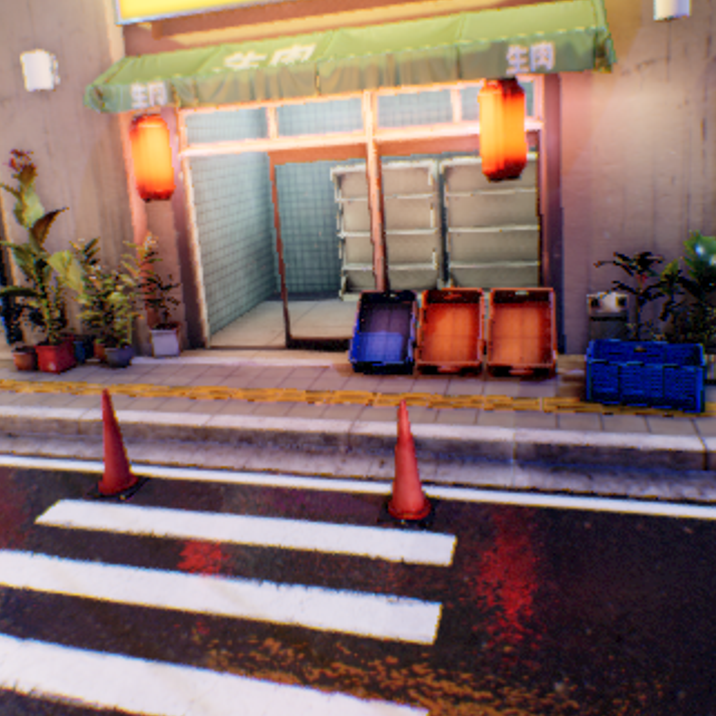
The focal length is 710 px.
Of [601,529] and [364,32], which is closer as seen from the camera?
[601,529]

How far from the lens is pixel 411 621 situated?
4275 millimetres

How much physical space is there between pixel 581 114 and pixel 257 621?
18.1 feet

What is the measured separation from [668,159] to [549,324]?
1969 mm

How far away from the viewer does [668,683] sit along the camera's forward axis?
376cm

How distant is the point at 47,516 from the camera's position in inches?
222

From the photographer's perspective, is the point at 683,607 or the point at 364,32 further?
the point at 364,32

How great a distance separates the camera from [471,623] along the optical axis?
4236 mm

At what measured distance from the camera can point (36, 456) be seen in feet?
22.0

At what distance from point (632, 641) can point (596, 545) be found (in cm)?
88

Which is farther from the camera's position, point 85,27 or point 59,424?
point 85,27

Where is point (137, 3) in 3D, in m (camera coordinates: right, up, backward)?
(-2.50, 4.02, -7.52)

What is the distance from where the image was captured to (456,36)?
628 centimetres

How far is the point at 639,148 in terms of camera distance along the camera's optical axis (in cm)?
696

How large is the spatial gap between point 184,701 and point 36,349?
5.94 meters

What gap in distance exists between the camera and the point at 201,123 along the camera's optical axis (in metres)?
9.00

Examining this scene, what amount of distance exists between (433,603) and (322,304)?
683cm

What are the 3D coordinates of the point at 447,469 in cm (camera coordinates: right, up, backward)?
(70, -86, -594)

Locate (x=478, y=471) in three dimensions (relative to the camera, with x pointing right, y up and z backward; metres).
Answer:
(0.94, -0.86, -5.88)

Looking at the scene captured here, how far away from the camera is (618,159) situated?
277 inches

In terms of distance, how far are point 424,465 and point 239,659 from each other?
2.43 metres

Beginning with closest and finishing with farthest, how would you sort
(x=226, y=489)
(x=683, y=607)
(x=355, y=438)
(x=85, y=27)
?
(x=683, y=607), (x=226, y=489), (x=355, y=438), (x=85, y=27)

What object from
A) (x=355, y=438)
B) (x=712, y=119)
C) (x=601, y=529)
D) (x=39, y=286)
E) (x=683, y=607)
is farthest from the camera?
(x=39, y=286)
